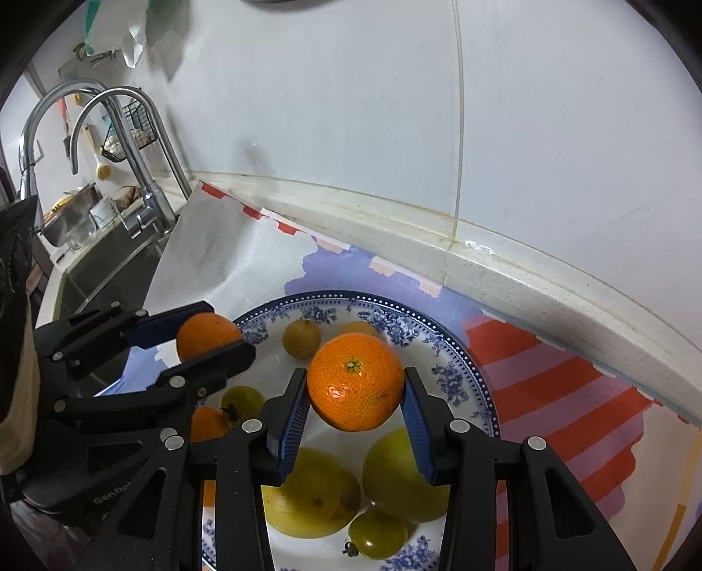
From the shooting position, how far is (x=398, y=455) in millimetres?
98

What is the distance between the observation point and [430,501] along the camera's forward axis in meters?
0.09

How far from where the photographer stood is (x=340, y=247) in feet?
0.77

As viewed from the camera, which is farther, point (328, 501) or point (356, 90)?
point (356, 90)

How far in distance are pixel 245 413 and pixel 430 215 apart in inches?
7.04

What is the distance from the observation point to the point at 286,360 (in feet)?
0.59

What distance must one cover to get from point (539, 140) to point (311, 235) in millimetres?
201

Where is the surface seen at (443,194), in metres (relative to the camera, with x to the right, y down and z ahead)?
(0.060, -0.072, 0.165)

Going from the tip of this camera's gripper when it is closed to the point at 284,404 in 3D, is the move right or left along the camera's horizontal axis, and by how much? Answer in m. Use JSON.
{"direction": "left", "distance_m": 0.027}

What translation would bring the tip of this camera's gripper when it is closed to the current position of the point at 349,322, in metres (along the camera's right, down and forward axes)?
(-0.005, -0.022, 0.059)

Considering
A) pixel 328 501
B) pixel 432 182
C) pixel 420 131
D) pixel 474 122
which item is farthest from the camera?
pixel 432 182

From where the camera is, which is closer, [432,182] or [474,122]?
[474,122]

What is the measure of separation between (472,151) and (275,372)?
0.19m

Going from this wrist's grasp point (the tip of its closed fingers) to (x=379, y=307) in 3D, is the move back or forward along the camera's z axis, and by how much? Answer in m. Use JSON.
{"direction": "forward", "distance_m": 0.062}

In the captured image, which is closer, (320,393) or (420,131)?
(320,393)

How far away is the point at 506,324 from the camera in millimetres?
169

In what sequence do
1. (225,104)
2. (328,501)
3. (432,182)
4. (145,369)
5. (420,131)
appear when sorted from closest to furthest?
1. (328,501)
2. (420,131)
3. (432,182)
4. (145,369)
5. (225,104)

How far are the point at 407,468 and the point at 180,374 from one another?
0.340ft

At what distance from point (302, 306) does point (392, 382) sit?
0.12 m

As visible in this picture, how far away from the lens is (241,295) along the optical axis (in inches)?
9.46

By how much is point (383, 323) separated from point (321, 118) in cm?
16.6

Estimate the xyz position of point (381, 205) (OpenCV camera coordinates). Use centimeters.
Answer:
(2.1, -7.7, 20.5)

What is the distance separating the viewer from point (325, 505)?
8.5 cm

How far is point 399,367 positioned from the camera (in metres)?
0.11

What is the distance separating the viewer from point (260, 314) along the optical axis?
200 mm

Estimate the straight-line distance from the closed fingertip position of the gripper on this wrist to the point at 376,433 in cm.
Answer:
4.2

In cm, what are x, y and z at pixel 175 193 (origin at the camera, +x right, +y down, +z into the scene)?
(-40.3, -24.5, 47.2)
